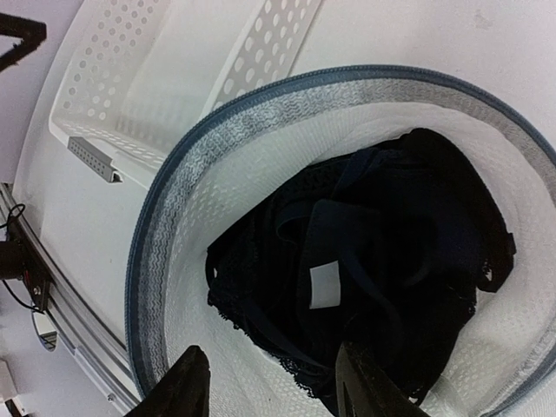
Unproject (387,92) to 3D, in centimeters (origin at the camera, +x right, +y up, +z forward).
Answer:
(3.7, 3.8, 8.7)

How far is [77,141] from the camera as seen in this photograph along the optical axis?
8.19 inches

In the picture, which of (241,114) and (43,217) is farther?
(43,217)

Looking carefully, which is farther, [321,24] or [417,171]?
[321,24]

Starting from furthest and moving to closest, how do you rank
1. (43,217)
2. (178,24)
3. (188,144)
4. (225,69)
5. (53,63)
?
1. (53,63)
2. (43,217)
3. (178,24)
4. (225,69)
5. (188,144)

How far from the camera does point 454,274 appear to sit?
117 millimetres

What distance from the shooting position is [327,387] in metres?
0.13

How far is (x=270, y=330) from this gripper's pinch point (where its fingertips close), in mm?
36

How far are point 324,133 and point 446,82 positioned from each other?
4.9cm

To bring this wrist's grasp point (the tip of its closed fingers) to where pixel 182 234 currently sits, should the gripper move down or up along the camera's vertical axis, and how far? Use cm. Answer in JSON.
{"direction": "up", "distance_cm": 4.3}

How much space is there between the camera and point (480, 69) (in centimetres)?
16.6

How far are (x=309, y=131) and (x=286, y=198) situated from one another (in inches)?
1.54

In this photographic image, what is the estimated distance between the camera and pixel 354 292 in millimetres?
134

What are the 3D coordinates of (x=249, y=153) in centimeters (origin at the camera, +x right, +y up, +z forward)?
(-0.7, 1.8, 9.6)

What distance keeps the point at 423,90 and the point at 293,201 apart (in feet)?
0.24

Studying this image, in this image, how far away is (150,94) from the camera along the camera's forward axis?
28.4 centimetres

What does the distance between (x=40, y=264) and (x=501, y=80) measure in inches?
22.54

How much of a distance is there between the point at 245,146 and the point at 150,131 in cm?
22.9

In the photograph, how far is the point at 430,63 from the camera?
182 mm

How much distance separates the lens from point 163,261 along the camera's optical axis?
0.08 metres

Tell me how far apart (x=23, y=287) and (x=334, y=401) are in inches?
22.06

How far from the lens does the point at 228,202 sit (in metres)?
0.11

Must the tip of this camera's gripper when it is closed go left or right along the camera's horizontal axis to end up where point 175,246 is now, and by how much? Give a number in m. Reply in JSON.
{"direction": "left", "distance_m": 0.029}

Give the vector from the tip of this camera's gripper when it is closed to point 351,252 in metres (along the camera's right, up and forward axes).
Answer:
(0.035, 0.032, 0.037)

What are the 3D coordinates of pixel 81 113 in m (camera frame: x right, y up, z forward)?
(-0.202, 0.102, 0.262)

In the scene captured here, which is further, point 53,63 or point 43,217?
point 53,63

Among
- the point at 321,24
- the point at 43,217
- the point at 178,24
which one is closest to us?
the point at 321,24
